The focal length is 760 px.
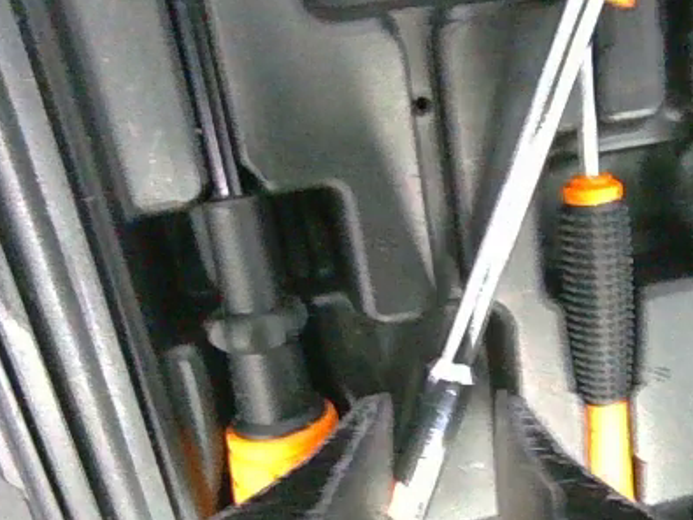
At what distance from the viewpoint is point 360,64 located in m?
0.13

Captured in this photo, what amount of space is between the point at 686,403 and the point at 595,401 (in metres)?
0.03

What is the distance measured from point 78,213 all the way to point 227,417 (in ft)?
0.14

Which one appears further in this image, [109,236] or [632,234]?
[632,234]

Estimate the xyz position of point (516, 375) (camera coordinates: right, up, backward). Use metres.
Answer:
(0.034, -0.023, -0.148)

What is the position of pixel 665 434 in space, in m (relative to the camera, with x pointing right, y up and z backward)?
(0.069, -0.038, -0.155)

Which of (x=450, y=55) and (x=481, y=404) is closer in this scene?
(x=450, y=55)

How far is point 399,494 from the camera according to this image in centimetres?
15.0

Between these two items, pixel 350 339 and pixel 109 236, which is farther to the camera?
pixel 350 339

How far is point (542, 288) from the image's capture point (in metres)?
0.14

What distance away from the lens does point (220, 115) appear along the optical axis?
0.419 feet

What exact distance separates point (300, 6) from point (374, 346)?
6.1 centimetres

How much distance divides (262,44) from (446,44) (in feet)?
0.10

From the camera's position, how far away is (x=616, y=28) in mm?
134

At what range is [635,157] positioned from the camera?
5.57 inches

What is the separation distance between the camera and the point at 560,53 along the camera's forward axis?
12.9 centimetres

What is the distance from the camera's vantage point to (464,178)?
13.4cm

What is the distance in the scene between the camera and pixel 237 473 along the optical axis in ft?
0.43

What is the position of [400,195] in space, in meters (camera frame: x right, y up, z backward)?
(0.010, 0.011, -0.134)

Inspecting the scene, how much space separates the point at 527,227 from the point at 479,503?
6.0 cm

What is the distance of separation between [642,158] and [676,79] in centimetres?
1.6
